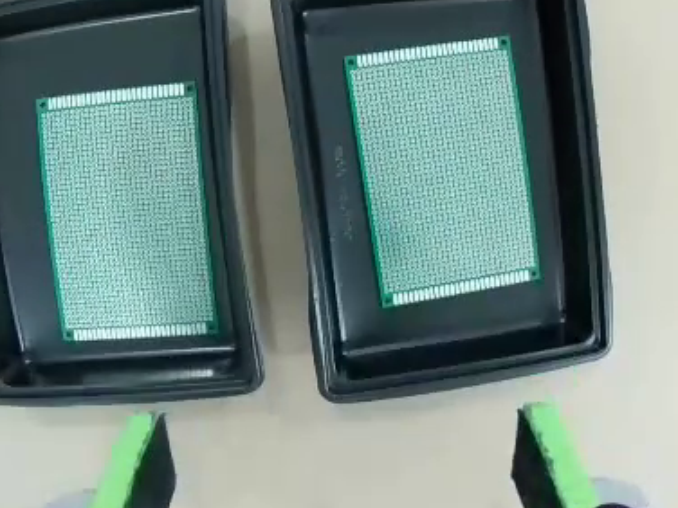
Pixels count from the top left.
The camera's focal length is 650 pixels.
Guess the length of the BCBs seen at column 442, row 168. (in inches) Round it. Return JSON.
Answer: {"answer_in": 5}
Wider than 1.6 inches? I mean the BCBs seen at column 442, row 168. Return JSON.
Answer: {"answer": true}
What's the distance from my viewpoint to the BCBs seen at column 442, row 168 in inches? Round it. Return JSON.
Answer: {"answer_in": 12}
